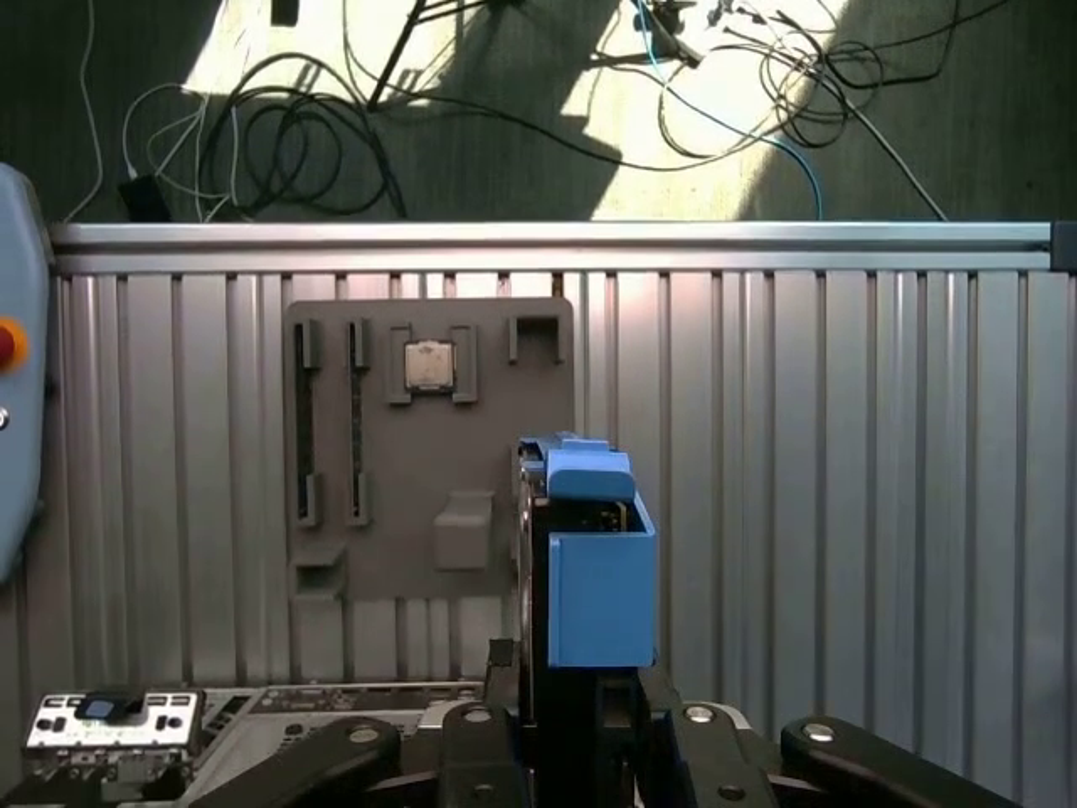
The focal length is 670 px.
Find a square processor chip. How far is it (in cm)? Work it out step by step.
Position in the image: (429, 364)
Edge pixels: (429, 340), (429, 391)
Size in pixels = 391 - 340 = 51 px
True size ≈ 3.6 cm
Depth = focal length · true size / size in pixels = 670 · 3.6 / 51 = 47.3 cm
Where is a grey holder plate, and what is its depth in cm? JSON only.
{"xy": [381, 504], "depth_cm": 48.5}
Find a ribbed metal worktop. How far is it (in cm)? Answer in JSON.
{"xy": [843, 504], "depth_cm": 50.5}
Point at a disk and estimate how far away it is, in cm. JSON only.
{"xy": [599, 579], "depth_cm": 11.7}
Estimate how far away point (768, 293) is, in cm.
50.3
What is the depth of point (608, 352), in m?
0.499
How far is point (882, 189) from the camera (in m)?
1.344
